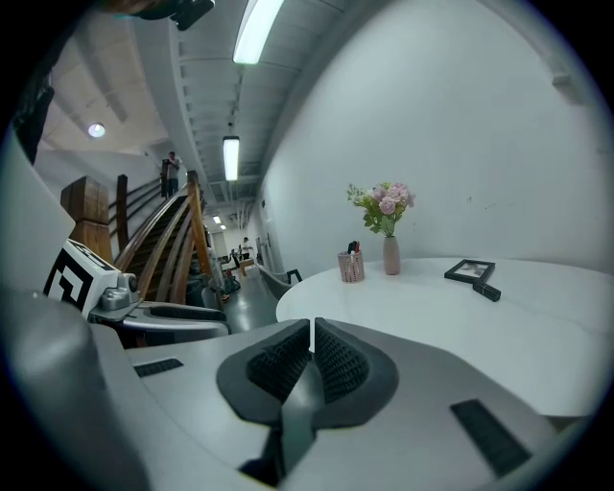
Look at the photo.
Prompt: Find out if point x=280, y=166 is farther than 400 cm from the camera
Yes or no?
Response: no

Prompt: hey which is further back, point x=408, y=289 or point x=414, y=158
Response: point x=414, y=158

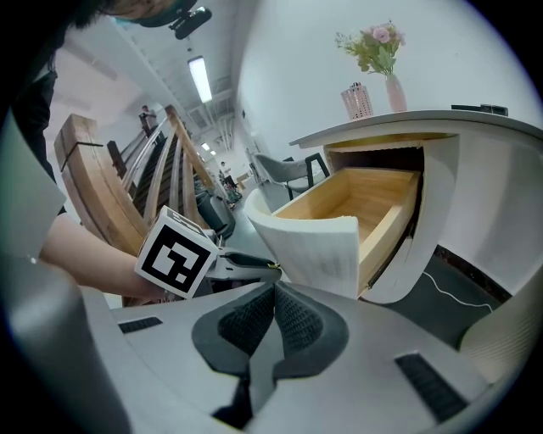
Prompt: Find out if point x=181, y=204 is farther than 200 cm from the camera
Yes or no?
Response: no

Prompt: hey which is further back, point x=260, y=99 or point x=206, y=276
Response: point x=260, y=99

